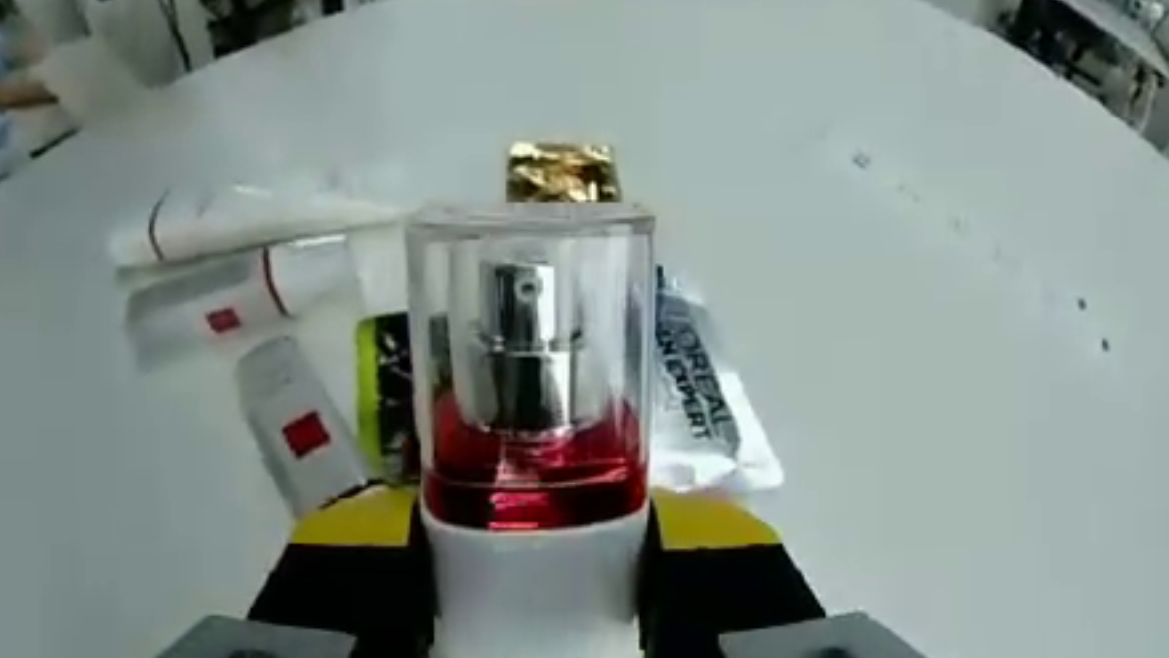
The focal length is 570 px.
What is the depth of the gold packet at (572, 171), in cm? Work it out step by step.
Real size ≈ 6.4 cm
Edge pixels: (509, 171), (616, 171)
Size in the image = 616 - 509 = 107 px
Depth = focal length · real size / size in the image = 570 · 6.4 / 107 = 34.1 cm
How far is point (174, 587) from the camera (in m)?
0.160
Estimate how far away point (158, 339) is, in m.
0.230
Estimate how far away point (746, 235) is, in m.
0.297
